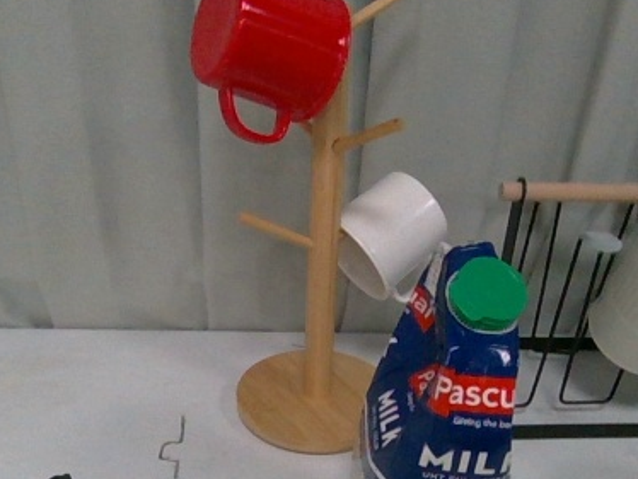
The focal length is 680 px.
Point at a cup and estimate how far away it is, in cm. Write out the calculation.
Position in the image: (270, 38)
Edge pixels: (192, 34), (338, 83)
Apparent span = sqrt((338 - 192)^2 + (83 - 34)^2) = 154 px
Real span ≈ 8.8 cm
Distance = focal length * real span / apparent span = 680 * 8.8 / 154 = 38.9 cm
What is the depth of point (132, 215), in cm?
55.3
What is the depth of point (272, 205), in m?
0.54
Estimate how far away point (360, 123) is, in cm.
51.1
